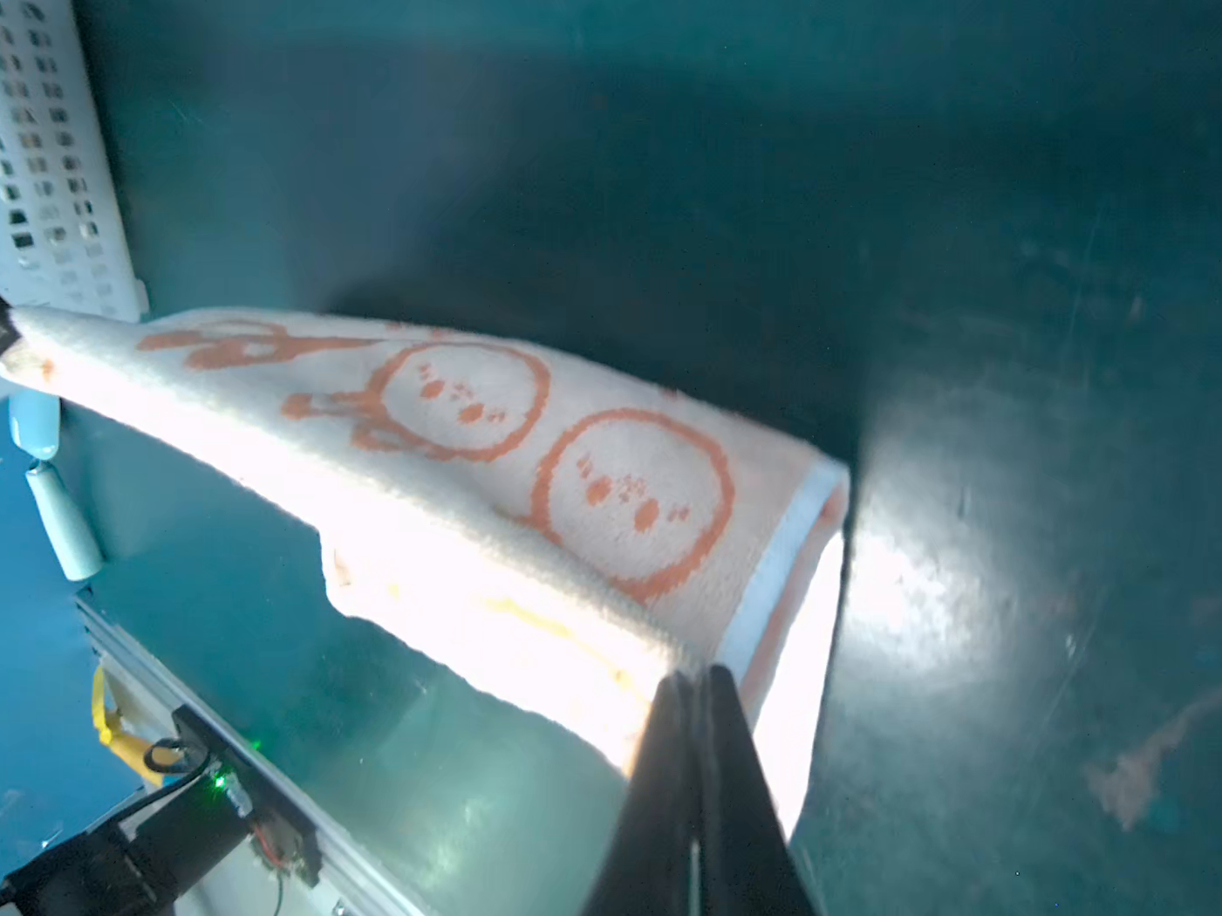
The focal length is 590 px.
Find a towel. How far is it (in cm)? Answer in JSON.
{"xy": [582, 535], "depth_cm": 11.3}
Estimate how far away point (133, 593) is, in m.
0.504
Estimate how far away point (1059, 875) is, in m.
0.164
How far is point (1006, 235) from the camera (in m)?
0.126
